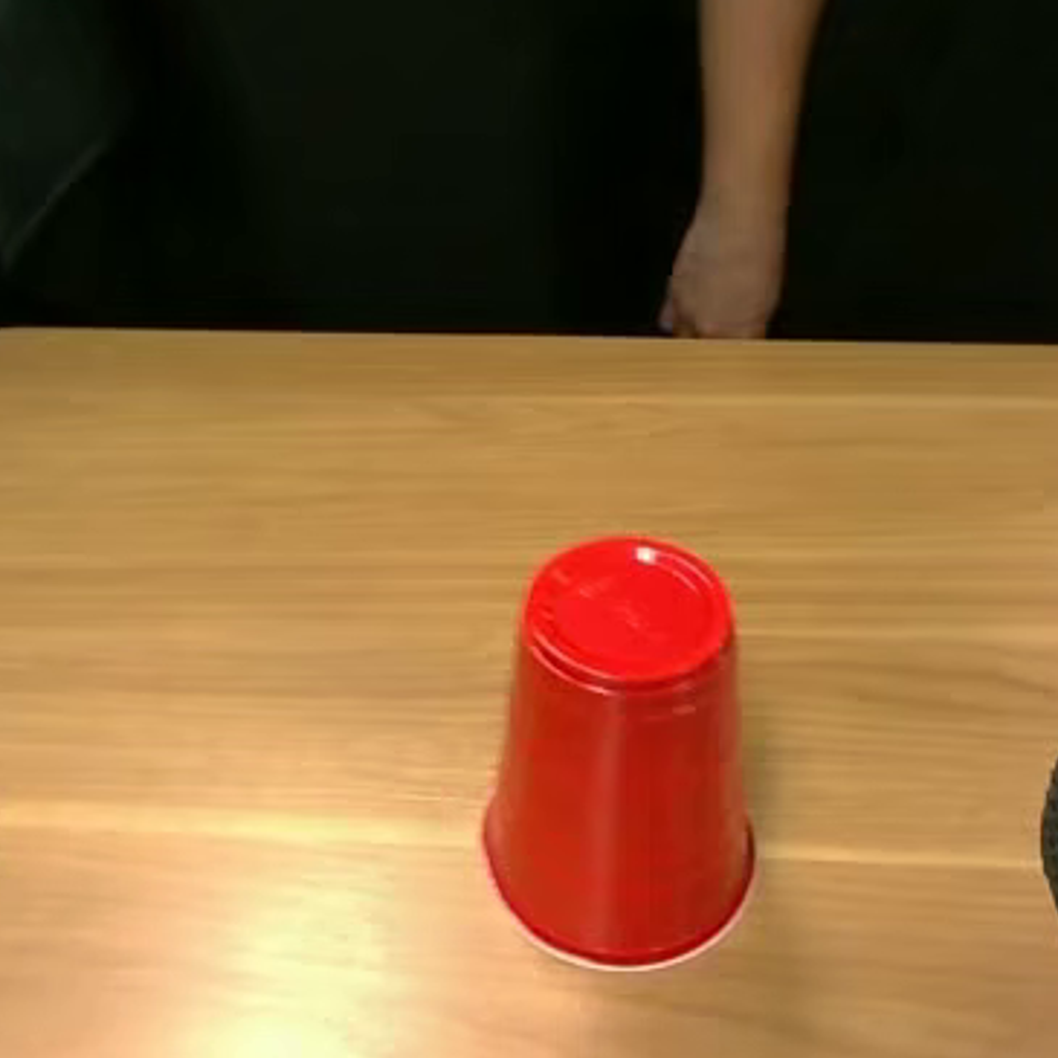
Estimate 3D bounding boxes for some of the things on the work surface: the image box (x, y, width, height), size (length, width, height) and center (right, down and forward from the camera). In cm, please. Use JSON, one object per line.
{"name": "red plastic cup", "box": [484, 539, 270, 429], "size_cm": [7.5, 7.3, 11.3], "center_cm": [2.6, 7.6, 36.6]}

